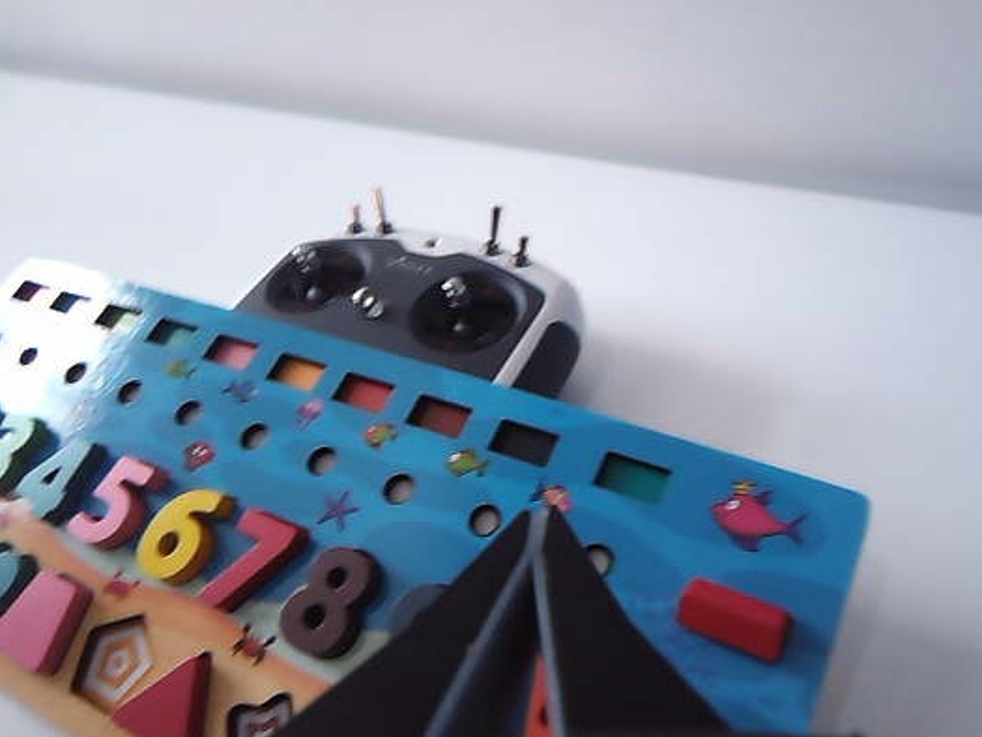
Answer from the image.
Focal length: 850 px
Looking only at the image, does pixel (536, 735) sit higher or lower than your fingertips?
Pixel (536, 735) is lower in the image.
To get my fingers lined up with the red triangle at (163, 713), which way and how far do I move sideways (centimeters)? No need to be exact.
To be in line with the red triangle at (163, 713), the fingertips should slide 14cm left.
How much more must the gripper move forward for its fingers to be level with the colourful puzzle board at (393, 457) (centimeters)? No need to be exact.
Moving straight along its axis, the tool tip reaches the level of the colourful puzzle board at (393, 457) after 17cm.
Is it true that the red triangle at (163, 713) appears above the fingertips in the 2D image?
No.
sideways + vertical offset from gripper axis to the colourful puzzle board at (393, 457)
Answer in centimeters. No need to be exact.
The alignment correction needed for the colourful puzzle board at (393, 457) in the gripper's frame is 7cm left and 8cm down.
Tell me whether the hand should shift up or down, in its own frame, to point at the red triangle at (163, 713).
In the gripper's frame, the vertical direction toward the red triangle at (163, 713) is down.
